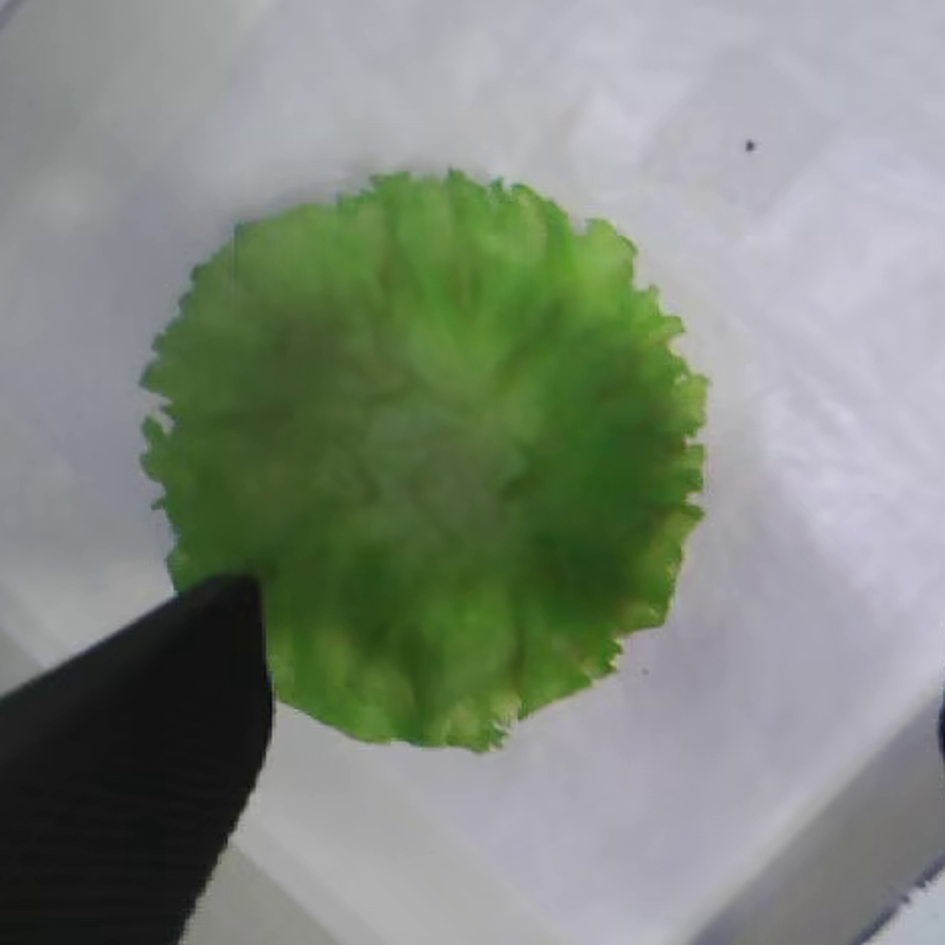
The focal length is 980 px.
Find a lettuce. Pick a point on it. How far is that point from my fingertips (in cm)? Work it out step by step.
Where the fingertips would meet: pixel (618, 633), depth ≈ 12.2 cm
Lettuce: pixel (426, 452), depth ≈ 20.0 cm
Forward = object depth - fingertip depth = 20.0 - 12.2 = 7.8 cm
Right of the fingertips ≈ -4.0 cm
Down from the fingertips ≈ -2.1 cm
Straight-line distance = sqrt(forward^2 + right^2 + down^2) = sqrt(7.8^2 + (-4.0)^2 + (-2.1)^2) = 9.0 cm
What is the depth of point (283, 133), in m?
0.22
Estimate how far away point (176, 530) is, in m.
0.21
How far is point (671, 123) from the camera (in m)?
0.21
